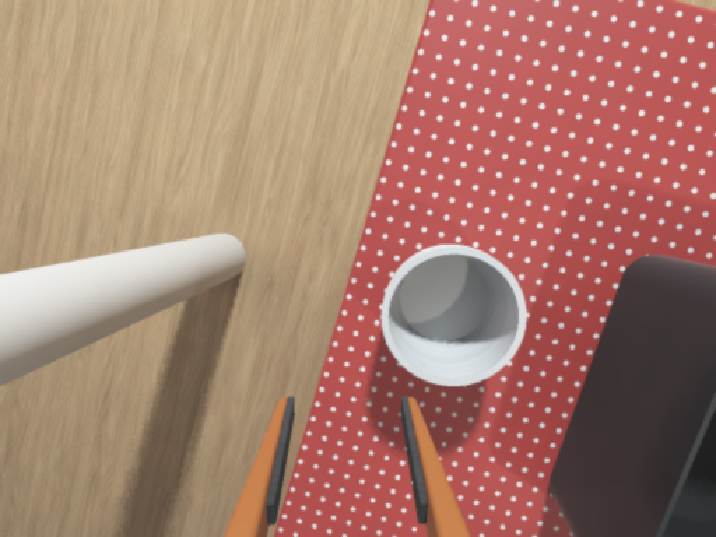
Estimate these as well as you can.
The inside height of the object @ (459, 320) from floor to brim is 3.7 cm.
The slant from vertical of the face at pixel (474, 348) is 9°.
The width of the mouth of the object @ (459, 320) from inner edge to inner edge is 5.0 cm.
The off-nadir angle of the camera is 10°.
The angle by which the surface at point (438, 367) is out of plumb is 3°.
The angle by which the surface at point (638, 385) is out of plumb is 0°.
